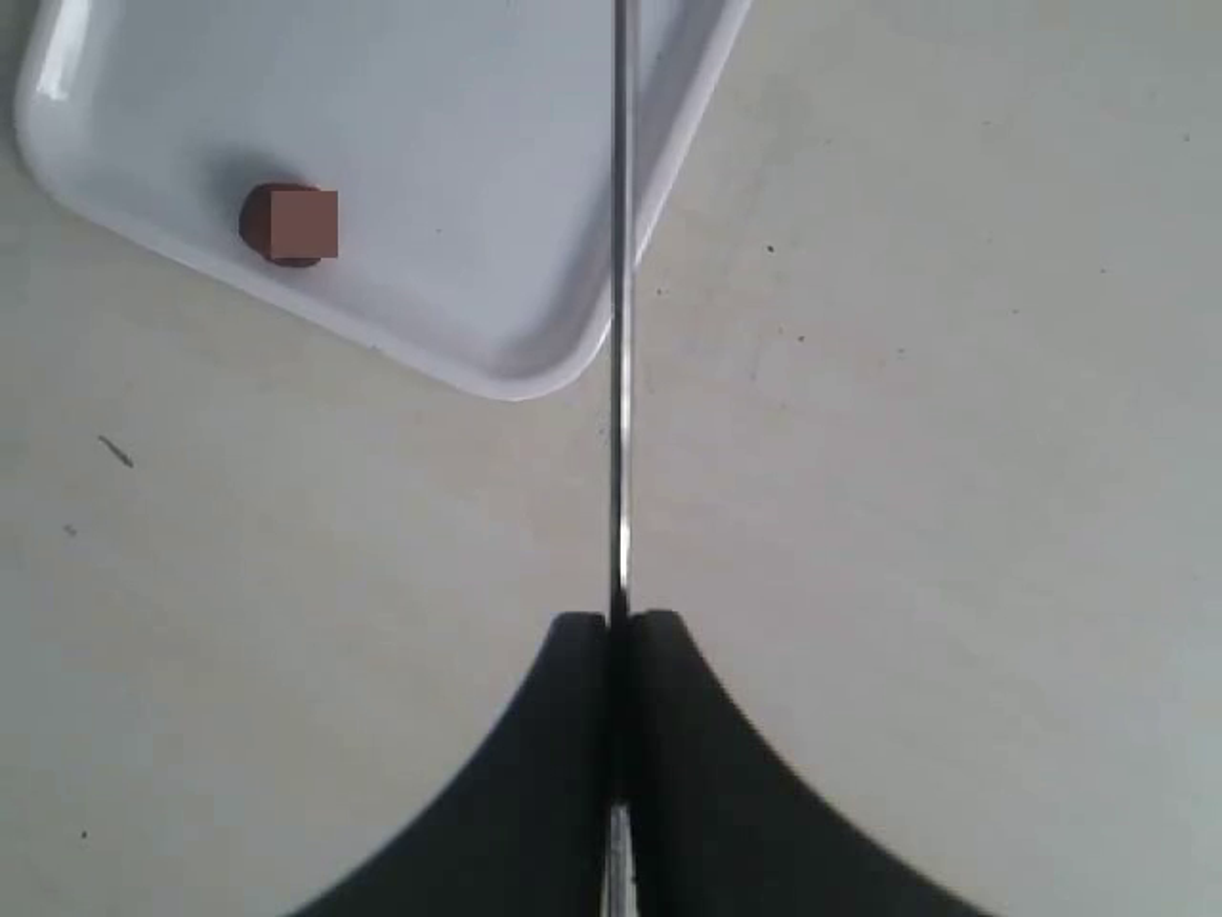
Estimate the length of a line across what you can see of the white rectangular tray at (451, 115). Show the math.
Actual size ~ 16.8 cm
Edge pixels: (58, 199), (608, 199)
Size in the image = 608 - 58 = 550 px
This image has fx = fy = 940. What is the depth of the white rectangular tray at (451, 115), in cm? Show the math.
Depth = focal length * actual size / size in the image = 940 * 16.8 / 550 = 28.7 cm
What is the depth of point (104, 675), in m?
0.316
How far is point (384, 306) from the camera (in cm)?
28.6
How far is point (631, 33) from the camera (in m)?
0.266
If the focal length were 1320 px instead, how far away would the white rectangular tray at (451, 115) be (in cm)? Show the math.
Depth = focal length * actual size / size in the image = 1320 * 16.8 / 550 = 40.3 cm
